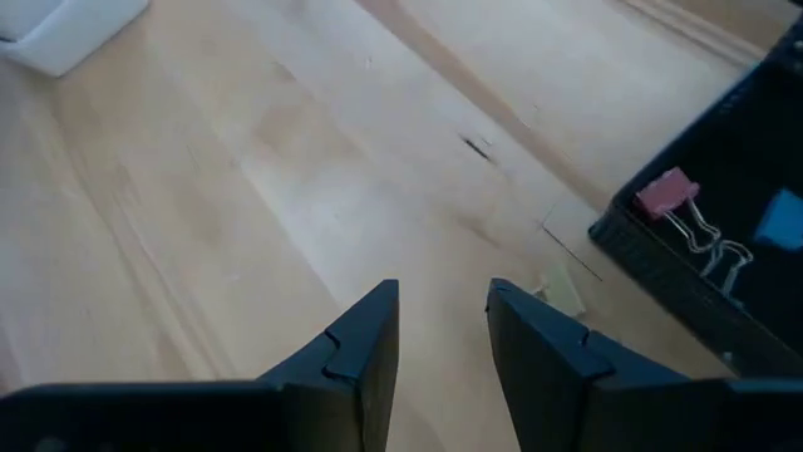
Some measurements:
**Question:** Sideways move to line up with the blue block seen at (781,224), please.
**Answer:** 95 mm right

**Question:** offset fingertips→the pink binder clip seen at (669,195), gripper frame, all three axes
**Answer:** 67 mm right, 22 mm up and 21 mm forward

**Question:** Gripper needs to go left or right to reach the organizer seen at (720,258)?
**Answer:** Right

**Question:** By how much should the gripper move forward to bring its tips level with the blue block seen at (781,224)?
**Answer:** 13 mm

**Question:** Distance the end effector must still advance to draw level with the organizer seen at (720,258)?
**Answer:** 11 mm

**Question:** Tell me whether the organizer seen at (720,258) is above or below the gripper axis in the wrist view, and how far.
**Answer:** 6 mm up

**Question:** Should the gripper go up or down in the onboard camera view so it's aimed squarely at the blue block seen at (781,224)?
**Answer:** Up

